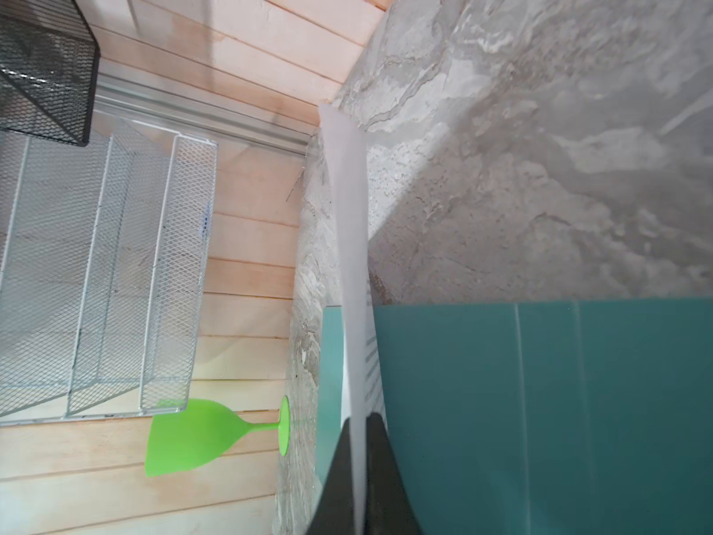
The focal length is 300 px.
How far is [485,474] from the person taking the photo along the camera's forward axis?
0.115 m

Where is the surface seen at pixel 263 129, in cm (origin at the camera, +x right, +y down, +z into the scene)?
(-16.1, -22.3, 51.2)

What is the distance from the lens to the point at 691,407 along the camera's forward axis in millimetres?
68

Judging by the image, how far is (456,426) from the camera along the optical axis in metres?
0.132

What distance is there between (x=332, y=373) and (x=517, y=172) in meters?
0.221

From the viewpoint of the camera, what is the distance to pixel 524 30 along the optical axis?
0.119m

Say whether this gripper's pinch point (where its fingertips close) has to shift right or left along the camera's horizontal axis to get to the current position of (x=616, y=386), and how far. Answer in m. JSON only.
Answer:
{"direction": "right", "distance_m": 0.071}

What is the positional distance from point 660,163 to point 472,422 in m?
0.102

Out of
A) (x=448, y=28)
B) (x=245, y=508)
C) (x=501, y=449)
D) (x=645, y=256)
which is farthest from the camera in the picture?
(x=245, y=508)

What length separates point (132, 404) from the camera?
0.459 meters

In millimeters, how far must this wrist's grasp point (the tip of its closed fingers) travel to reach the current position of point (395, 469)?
26

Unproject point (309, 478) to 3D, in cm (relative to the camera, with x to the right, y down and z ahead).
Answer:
(-4.9, 20.6, 31.4)

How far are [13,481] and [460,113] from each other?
0.672 m

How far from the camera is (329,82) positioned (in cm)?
40.1

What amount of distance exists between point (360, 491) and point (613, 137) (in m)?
0.112

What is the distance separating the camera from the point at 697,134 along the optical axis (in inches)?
2.81

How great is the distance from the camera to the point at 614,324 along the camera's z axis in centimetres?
8.2

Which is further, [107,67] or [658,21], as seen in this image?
[107,67]

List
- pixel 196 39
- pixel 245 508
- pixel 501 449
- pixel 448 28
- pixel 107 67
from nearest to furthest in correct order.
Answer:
pixel 501 449, pixel 448 28, pixel 196 39, pixel 107 67, pixel 245 508

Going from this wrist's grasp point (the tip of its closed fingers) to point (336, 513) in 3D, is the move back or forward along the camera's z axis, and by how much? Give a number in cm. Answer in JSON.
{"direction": "back", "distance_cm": 3.4}

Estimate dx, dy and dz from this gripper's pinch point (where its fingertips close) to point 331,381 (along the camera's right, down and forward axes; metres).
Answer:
(-0.022, 0.049, 0.182)

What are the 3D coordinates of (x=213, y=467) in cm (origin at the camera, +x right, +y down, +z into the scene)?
(-23.7, 31.1, 50.1)

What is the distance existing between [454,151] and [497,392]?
0.349 feet

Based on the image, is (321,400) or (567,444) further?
(321,400)

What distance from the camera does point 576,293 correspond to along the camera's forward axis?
92 mm

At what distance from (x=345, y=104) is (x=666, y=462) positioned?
1.116ft

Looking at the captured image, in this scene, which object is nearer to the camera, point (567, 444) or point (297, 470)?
point (567, 444)
